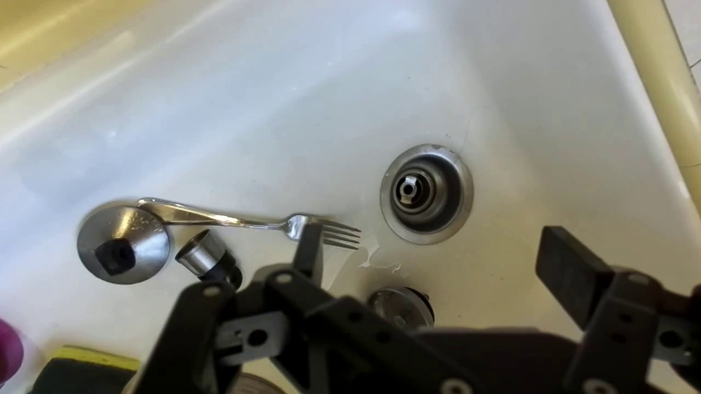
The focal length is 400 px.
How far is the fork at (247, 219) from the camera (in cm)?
37.7
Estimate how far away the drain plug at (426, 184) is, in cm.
44.8
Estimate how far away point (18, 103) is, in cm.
31.9
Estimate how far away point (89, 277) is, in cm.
36.6
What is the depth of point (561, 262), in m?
0.142
